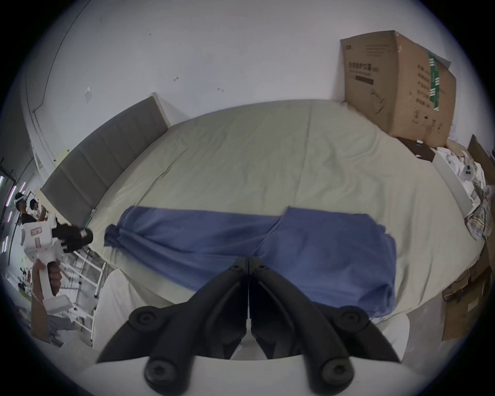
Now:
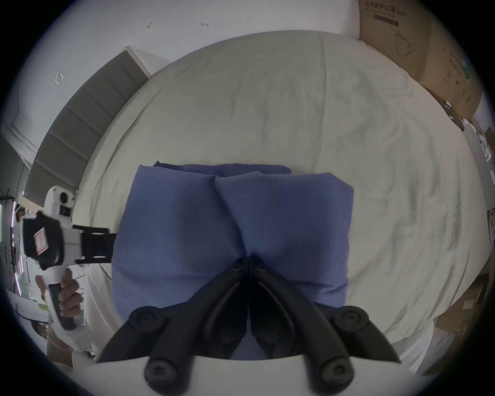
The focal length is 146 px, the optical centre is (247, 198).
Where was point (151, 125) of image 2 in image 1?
[184, 178]
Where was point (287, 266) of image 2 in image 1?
[274, 263]
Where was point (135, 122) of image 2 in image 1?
[166, 171]
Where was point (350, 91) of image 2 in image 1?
[319, 166]
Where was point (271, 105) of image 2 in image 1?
[269, 180]
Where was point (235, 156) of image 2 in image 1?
[248, 210]
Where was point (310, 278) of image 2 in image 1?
[286, 268]
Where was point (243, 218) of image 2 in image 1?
[253, 240]
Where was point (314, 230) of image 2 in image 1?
[287, 245]
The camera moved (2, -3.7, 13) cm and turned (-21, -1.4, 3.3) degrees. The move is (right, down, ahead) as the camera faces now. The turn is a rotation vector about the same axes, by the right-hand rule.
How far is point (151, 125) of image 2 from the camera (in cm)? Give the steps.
Same point in image 1: (184, 178)
Lens distortion: too large to triangulate
Depth ≈ 25.8 cm
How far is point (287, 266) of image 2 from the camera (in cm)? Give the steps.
Same point in image 1: (274, 263)
Lens distortion: too large to triangulate
Depth ≈ 10.4 cm
